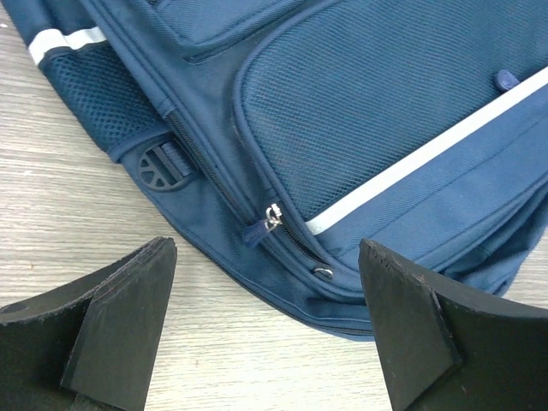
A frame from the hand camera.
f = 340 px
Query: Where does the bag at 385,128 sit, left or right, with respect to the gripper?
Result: Going by the photo, right.
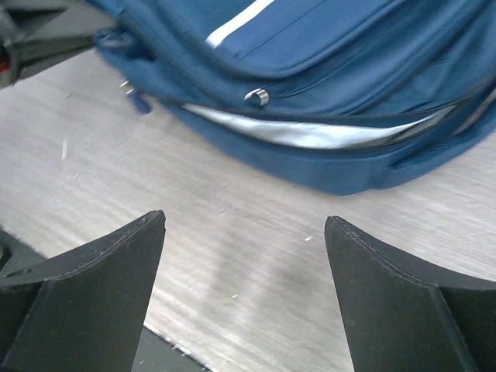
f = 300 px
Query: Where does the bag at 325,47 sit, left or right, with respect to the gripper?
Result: Going by the photo, right.
